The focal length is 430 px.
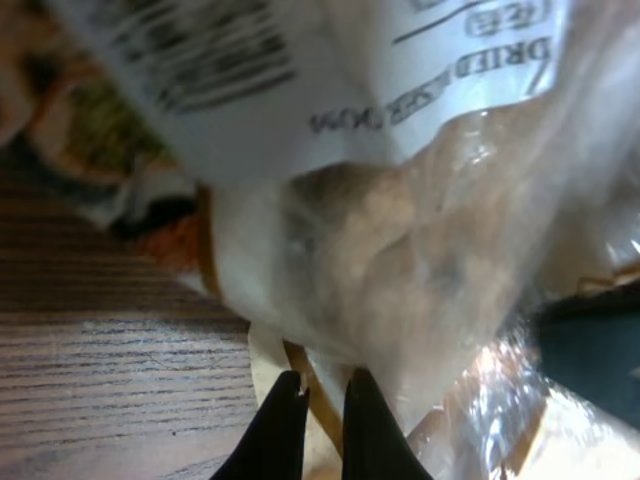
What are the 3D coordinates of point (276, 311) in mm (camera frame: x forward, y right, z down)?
(95, -10, 16)

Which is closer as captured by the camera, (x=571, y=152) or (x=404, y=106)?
(x=404, y=106)

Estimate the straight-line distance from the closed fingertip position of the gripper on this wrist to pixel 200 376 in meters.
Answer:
0.024

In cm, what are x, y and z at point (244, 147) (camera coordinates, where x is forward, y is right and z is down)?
(7.6, -1.3, -1.6)

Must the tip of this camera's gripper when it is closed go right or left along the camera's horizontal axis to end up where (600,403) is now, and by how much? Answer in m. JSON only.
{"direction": "right", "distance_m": 0.054}

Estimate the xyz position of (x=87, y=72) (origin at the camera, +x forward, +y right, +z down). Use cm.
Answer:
(6.3, -3.5, -2.5)

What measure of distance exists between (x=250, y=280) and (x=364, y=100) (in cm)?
4.2

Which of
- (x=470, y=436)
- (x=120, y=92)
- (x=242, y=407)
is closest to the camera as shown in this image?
(x=120, y=92)

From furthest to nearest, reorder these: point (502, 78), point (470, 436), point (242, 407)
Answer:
point (470, 436) > point (242, 407) > point (502, 78)

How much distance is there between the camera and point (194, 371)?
0.318 ft

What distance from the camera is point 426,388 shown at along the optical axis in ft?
0.400

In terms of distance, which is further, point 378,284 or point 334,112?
point 378,284

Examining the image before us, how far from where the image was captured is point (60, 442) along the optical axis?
95mm

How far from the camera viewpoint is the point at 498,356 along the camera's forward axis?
0.420 feet

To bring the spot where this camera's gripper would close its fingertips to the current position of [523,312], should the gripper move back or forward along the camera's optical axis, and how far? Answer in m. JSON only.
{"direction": "forward", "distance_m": 0.026}

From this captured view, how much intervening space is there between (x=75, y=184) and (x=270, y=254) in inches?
1.47

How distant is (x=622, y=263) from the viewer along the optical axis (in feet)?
0.367

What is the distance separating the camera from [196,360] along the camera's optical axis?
0.315ft

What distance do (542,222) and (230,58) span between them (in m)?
0.083

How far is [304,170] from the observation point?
82 mm

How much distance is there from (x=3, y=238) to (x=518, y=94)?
0.333ft

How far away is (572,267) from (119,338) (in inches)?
4.31

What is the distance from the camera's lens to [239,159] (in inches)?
3.03

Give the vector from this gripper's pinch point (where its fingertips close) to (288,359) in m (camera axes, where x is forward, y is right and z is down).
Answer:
(0.007, -0.003, -0.006)

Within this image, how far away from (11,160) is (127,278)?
0.092 feet

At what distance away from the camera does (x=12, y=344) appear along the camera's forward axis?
0.082 metres

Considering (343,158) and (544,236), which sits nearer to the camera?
(343,158)
